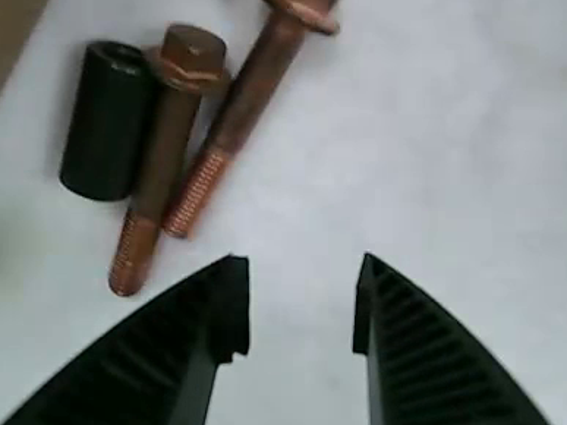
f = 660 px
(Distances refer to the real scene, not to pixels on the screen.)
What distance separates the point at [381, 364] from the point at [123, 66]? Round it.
9 centimetres
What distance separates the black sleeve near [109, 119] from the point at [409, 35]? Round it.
7 centimetres
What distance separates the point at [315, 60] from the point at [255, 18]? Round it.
2 centimetres
